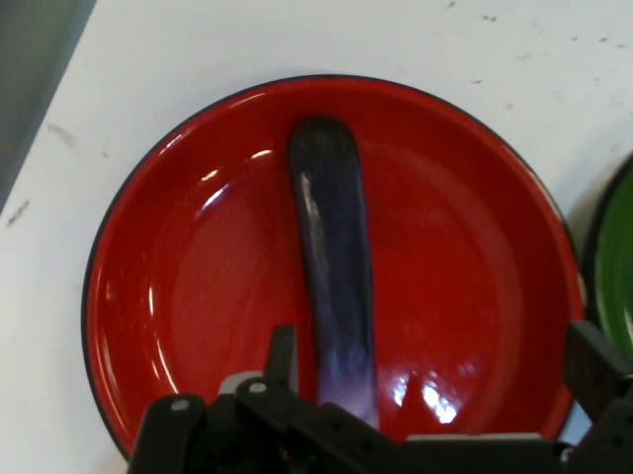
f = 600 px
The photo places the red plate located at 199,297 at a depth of 13 in.
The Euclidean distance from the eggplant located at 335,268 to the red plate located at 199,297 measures 3 in.
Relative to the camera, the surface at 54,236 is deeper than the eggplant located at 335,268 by 2 in.
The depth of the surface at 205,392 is 12 in.
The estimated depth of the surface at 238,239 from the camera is 13 in.
